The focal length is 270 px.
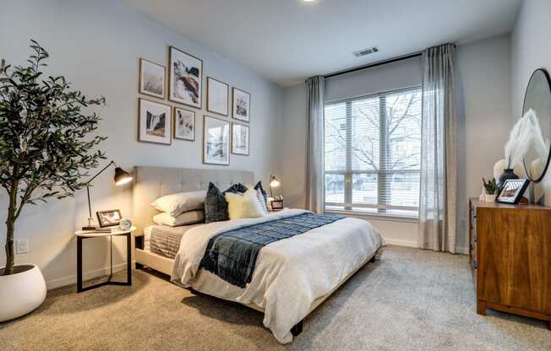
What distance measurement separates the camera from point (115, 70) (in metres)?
2.83

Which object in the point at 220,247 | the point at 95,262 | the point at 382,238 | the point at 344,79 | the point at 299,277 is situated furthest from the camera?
the point at 344,79

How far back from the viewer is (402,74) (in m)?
4.11

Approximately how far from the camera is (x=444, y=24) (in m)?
3.22

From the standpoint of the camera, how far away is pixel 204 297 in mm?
2279

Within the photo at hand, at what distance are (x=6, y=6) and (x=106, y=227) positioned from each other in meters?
2.00

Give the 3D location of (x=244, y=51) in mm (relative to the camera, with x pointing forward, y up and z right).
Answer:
(3906, 1825, -452)

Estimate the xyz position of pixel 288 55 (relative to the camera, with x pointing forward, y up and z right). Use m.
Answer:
(4.02, 1.81, 0.20)

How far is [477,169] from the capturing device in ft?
11.7

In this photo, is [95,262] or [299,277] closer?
[299,277]

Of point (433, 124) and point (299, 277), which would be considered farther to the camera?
point (433, 124)

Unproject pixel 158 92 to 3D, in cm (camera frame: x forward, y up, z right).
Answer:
(321, 100, -141)

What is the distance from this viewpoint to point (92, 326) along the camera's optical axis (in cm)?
182

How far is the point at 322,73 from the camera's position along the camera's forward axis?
4.73m

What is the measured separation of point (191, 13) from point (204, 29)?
0.33m

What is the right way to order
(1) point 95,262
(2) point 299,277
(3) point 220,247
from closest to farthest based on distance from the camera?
1. (2) point 299,277
2. (3) point 220,247
3. (1) point 95,262

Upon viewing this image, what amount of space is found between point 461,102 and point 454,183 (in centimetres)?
113

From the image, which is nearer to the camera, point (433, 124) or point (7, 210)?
point (7, 210)

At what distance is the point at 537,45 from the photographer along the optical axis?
2.27m

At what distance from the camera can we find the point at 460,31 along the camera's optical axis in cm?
336

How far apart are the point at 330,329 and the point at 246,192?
5.38 ft

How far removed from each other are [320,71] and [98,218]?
3.93 metres

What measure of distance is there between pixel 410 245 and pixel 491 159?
159cm
